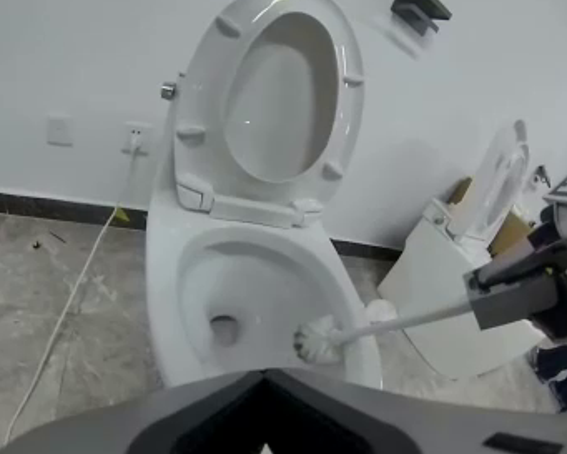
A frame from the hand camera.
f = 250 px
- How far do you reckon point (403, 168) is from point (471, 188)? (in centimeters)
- approx. 31.9 cm
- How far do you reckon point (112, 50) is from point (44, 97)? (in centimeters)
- approx. 25.0 cm
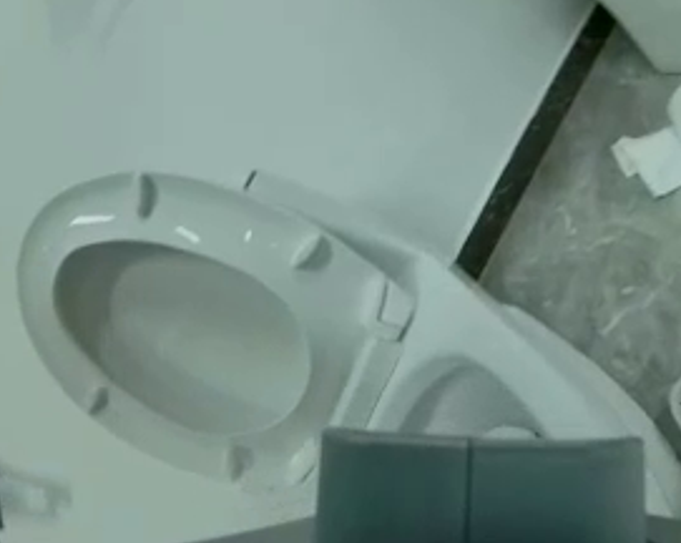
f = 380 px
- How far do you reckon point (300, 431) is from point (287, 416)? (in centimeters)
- approx. 4.1 cm
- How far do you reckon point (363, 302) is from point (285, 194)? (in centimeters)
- approx. 16.6 cm
